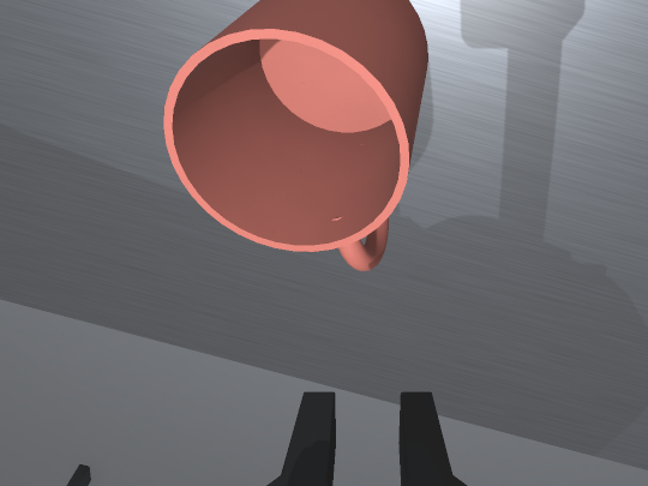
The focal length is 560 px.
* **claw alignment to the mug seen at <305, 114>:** 3 cm left, 3 cm up
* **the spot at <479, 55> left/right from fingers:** 5 cm right
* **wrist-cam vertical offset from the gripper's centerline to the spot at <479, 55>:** 7 cm up
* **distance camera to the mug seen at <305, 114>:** 29 cm
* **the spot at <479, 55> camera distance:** 26 cm
